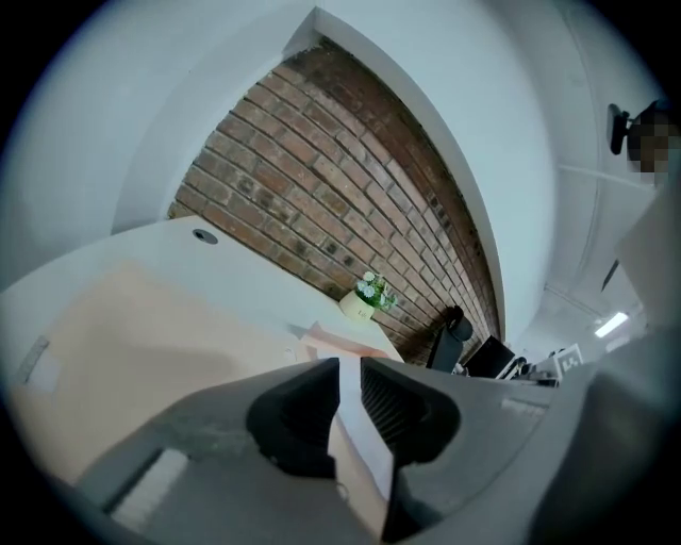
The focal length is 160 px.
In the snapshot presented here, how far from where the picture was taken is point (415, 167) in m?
0.49

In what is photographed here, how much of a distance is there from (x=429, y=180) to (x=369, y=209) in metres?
0.28

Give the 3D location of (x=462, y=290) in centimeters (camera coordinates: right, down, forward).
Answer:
(72.4, 7.9, 87.4)

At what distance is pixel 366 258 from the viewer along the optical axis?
22.79 inches

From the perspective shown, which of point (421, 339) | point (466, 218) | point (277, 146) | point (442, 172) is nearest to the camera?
point (277, 146)

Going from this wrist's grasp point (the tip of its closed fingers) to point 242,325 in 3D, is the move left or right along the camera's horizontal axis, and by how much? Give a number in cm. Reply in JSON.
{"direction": "left", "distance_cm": 16.5}

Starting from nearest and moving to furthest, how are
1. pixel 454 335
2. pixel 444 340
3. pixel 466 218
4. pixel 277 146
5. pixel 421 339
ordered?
pixel 277 146
pixel 466 218
pixel 444 340
pixel 454 335
pixel 421 339

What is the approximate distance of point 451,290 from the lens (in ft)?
2.73

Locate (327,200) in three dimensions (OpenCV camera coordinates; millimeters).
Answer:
(-56, -232, 457)

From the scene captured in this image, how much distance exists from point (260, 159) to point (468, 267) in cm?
108.8

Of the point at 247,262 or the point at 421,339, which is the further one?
the point at 421,339

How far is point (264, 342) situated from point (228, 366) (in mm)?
74

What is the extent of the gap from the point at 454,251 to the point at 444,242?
0.11m

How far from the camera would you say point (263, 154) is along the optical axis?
348 millimetres

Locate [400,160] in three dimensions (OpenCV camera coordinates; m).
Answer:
(0.187, -0.401, 0.463)

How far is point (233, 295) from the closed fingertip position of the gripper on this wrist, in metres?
0.25

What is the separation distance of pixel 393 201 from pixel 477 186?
0.32 m

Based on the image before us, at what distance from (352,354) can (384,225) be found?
434mm

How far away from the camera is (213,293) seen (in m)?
0.22

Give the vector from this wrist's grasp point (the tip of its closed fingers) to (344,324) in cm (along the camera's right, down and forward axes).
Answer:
(-1.3, 8.8, 36.4)

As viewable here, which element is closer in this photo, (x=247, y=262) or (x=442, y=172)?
(x=247, y=262)

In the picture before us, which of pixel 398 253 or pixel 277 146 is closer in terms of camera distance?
pixel 277 146

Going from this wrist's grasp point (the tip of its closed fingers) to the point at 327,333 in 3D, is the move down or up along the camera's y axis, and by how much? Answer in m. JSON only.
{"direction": "down", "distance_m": 0.048}

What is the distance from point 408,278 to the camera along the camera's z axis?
2.243 ft

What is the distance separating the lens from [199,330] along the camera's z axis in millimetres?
152

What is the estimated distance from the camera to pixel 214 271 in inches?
10.09

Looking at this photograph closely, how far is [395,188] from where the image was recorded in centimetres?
50.3
